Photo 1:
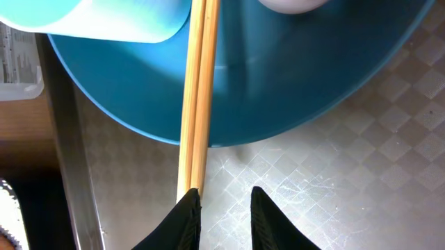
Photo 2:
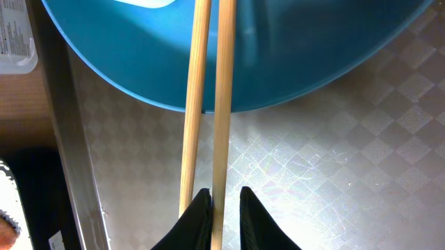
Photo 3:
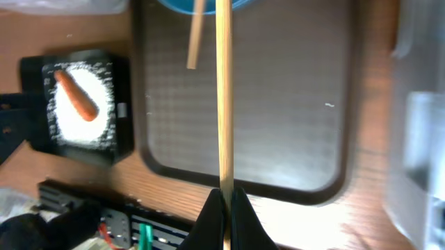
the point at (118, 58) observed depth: 0.363m
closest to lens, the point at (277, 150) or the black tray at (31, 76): The point at (277, 150)
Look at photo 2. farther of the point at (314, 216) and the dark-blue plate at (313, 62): The point at (314, 216)
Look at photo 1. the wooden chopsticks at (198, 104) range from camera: 0.107m
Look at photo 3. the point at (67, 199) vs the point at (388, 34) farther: The point at (67, 199)
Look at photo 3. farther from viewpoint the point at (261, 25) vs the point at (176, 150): The point at (176, 150)
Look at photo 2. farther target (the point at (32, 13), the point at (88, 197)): The point at (88, 197)
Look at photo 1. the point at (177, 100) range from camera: 0.148m
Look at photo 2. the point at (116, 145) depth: 0.185m
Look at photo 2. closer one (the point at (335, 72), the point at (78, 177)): The point at (335, 72)
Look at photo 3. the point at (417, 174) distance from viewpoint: 0.159m
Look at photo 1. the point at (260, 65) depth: 0.143m
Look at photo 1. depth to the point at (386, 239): 0.139m
